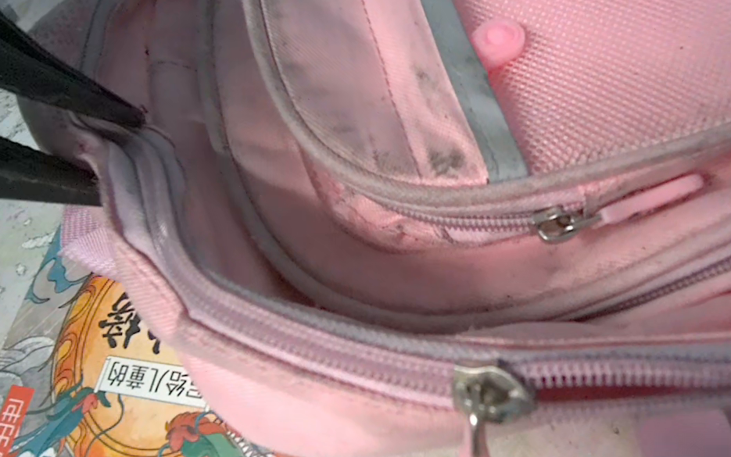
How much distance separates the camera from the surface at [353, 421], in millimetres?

About 106 mm from the camera.

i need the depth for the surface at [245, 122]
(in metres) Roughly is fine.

About 0.18 m.

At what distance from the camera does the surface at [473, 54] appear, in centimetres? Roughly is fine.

Approximately 15 cm.

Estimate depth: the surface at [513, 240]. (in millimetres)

The depth is 133 mm.

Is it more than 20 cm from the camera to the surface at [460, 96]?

no

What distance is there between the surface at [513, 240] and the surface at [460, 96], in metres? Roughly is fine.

Around 0.04 m, point to point.

